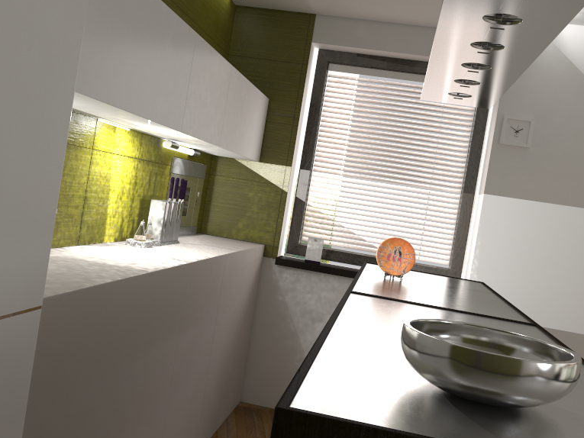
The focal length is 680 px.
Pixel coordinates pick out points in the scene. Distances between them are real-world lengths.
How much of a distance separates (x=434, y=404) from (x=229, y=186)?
3.60 metres

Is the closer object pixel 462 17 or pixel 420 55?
pixel 462 17

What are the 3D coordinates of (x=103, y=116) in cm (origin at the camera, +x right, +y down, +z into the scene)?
(-75, -41, 268)

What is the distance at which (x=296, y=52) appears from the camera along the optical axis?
4551 mm

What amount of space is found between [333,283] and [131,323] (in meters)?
2.36

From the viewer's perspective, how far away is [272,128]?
4578mm

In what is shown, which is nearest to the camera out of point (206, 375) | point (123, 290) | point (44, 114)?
point (44, 114)

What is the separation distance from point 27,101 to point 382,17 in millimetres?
3287

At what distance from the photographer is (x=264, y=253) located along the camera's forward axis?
4592 mm

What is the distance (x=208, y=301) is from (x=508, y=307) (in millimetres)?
1397

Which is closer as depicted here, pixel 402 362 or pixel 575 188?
pixel 402 362

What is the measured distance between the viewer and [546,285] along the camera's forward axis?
4.22 m

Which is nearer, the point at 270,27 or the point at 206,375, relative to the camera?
the point at 206,375

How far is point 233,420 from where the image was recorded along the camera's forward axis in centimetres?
424

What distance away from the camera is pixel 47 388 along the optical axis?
1.78m

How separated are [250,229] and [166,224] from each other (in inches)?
47.0

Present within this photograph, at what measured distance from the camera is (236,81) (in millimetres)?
3648

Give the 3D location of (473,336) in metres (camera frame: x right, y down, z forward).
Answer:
(0.37, 0.24, 1.38)

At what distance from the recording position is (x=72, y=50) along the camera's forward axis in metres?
1.60

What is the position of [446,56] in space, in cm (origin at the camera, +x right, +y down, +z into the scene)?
(52, -55, 230)

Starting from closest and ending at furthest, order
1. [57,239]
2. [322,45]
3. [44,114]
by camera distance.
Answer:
[44,114], [57,239], [322,45]

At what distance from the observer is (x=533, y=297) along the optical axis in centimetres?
423

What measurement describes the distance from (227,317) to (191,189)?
0.91m
